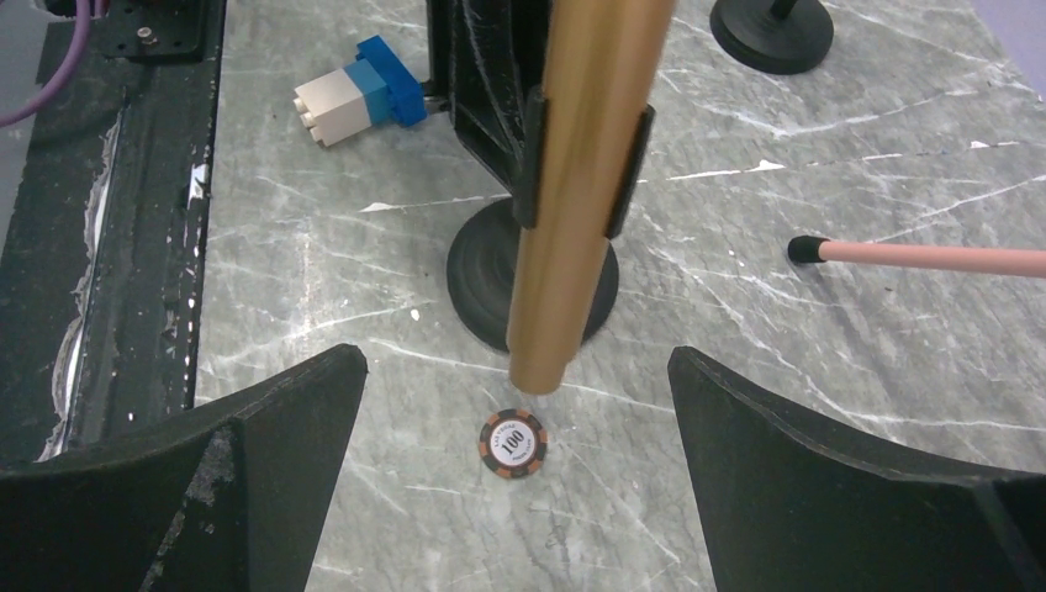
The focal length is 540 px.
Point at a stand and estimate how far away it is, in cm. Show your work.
Pixel: (775, 33)
Edge pixels: (716, 37), (831, 37)
Span in the image = 831 − 716 = 115 px
Actual span ≈ 10.3 cm
Depth = focal length × actual span ÷ span in the image = 540 × 10.3 ÷ 115 = 48.4 cm
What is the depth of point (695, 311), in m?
0.364
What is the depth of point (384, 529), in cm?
29.4
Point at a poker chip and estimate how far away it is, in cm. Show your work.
Pixel: (513, 437)
Edge pixels: (513, 408), (513, 477)
Span in the image = 477 − 408 = 69 px
Actual span ≈ 4.0 cm
Depth = focal length × actual span ÷ span in the image = 540 × 4.0 ÷ 69 = 31.3 cm
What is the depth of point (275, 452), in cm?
10.2
